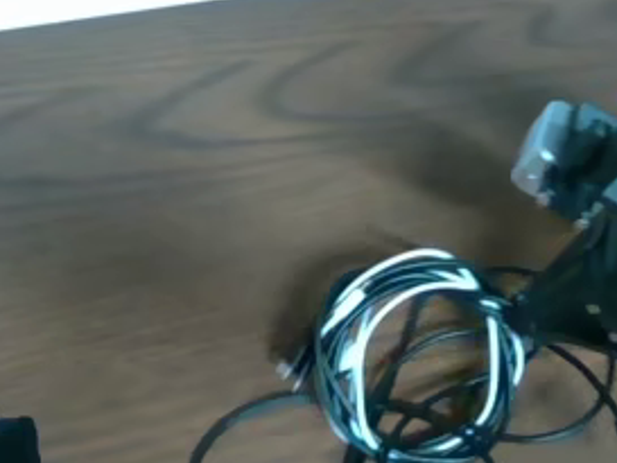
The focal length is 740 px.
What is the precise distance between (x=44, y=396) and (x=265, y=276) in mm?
136

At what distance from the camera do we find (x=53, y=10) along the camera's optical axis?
0.515 m

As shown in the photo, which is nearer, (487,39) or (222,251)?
(222,251)

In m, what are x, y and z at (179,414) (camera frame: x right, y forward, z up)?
(-0.068, 0.404, -0.097)

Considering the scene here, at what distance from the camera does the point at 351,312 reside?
15.44 inches

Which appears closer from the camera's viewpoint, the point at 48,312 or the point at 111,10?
the point at 48,312

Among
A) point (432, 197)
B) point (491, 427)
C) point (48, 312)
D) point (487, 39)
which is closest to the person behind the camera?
point (491, 427)

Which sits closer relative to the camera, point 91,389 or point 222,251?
point 91,389

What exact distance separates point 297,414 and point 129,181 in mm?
179

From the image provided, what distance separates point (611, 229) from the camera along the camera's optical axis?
1.034 ft

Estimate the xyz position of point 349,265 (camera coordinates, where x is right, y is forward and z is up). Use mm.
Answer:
(26, 463, -21)

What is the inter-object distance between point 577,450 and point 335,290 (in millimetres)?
170

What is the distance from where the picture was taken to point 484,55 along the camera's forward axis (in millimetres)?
575

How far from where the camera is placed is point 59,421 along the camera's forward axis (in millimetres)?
394

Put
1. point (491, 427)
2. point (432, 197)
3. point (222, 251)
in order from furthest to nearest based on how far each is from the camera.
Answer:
1. point (432, 197)
2. point (222, 251)
3. point (491, 427)

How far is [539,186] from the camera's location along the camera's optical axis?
0.298 meters

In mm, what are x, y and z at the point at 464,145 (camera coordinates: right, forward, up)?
(114, 524, 62)

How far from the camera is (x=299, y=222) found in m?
0.473

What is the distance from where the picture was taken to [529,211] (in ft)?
1.657

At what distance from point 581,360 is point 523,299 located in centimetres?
11.1

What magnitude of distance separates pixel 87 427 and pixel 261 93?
0.248m

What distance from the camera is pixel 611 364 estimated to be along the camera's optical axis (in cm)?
44.9

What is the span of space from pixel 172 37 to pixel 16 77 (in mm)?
109
